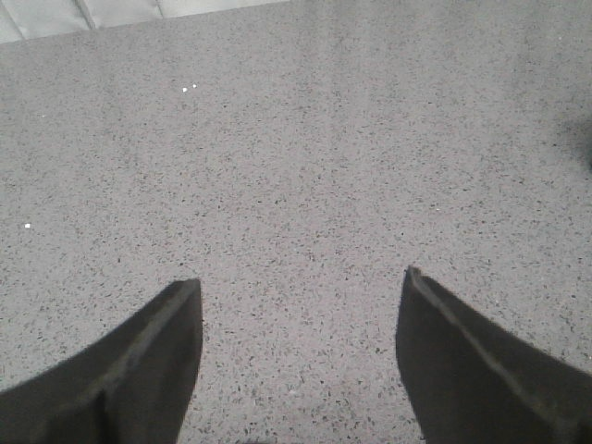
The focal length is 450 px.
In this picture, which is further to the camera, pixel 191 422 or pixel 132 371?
pixel 191 422

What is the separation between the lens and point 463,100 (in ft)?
1.44

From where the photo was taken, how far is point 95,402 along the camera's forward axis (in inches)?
2.62

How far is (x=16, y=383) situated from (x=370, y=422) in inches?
8.55

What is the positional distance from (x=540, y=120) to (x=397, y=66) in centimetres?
15.5

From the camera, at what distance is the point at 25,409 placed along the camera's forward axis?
0.206 ft

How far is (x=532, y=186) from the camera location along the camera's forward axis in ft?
1.18

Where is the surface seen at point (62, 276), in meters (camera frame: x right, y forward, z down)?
(-0.173, 0.337, 0.055)

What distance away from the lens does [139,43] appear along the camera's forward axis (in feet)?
1.87

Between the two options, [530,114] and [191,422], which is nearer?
[191,422]

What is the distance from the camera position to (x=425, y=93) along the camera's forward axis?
452 mm

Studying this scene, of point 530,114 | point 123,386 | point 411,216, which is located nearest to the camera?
point 123,386

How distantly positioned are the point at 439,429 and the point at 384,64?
1.485ft

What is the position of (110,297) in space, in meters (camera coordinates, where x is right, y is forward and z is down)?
(-0.131, 0.321, 0.068)

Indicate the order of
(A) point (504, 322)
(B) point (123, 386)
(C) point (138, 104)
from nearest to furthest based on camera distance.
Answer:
(B) point (123, 386)
(A) point (504, 322)
(C) point (138, 104)

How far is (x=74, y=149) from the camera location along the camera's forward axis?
439 mm

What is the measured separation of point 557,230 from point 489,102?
6.18 inches

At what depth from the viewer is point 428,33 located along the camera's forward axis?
1.742 ft

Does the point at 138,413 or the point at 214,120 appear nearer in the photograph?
the point at 138,413

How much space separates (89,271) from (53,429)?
0.30 meters

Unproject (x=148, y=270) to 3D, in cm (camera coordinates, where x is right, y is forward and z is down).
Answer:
(-10.9, 33.4, 5.1)

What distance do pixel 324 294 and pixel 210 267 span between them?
8.6 cm

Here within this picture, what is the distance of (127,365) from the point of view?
2.99 inches
